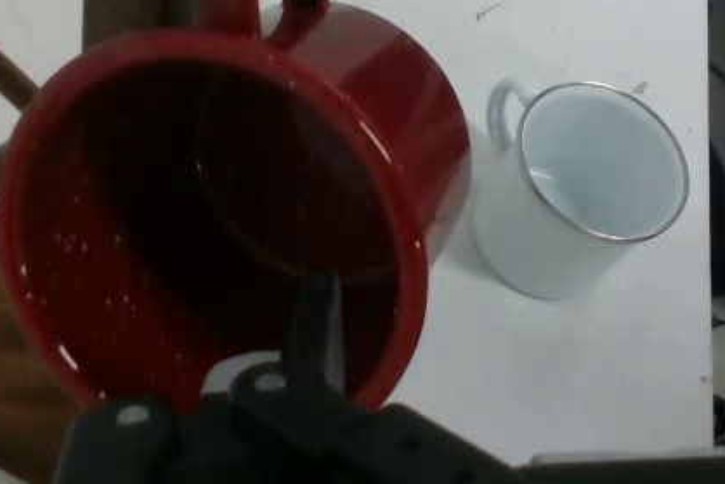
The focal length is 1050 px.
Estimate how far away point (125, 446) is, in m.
0.122
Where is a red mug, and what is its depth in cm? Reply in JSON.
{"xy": [191, 169], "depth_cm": 29.4}
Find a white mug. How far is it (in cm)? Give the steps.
Position in the image: (588, 183)
Edges: (569, 287), (596, 83)
Apparent span = sqrt((596 - 569)^2 + (287 - 83)^2) = 206 px
Real span ≈ 9.7 cm
Distance = focal length * real span / apparent span = 1050 * 9.7 / 206 = 49.4 cm
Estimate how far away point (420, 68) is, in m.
0.263
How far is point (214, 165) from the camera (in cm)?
29.6
